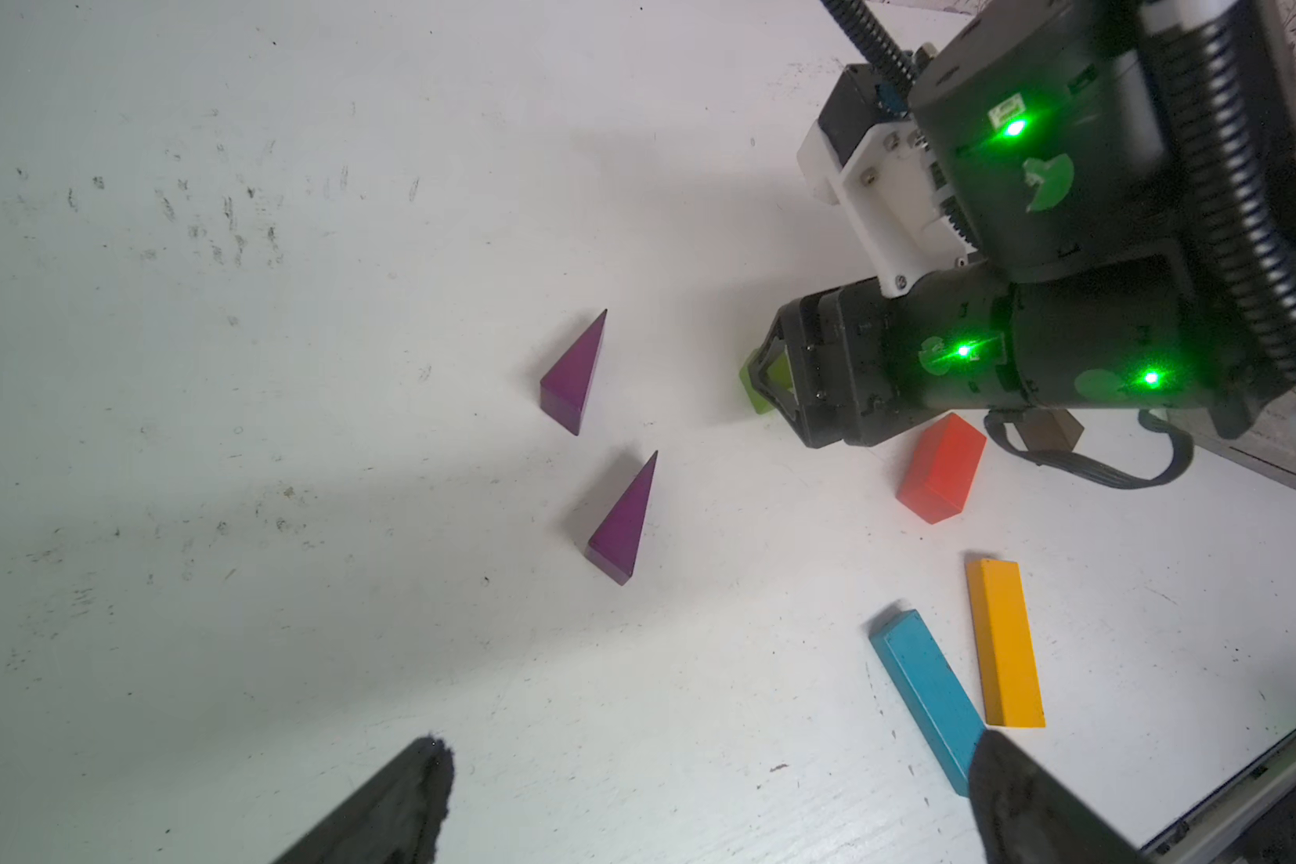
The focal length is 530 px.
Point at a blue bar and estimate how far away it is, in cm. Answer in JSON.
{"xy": [947, 716], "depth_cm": 28.7}
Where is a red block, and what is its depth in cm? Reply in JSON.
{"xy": [947, 458], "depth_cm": 33.0}
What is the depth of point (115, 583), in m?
0.22
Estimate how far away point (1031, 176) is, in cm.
12.9
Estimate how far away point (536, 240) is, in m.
0.33
